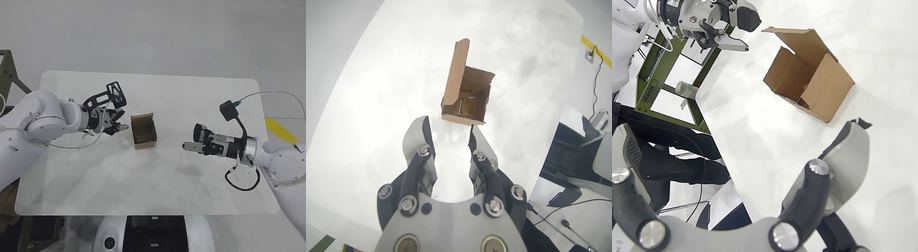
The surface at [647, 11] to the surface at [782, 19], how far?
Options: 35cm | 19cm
35cm
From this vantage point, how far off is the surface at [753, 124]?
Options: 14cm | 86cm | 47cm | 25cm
47cm
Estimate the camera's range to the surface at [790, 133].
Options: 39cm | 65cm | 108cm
39cm
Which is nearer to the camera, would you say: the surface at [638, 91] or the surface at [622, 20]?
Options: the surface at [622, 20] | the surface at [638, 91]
the surface at [622, 20]
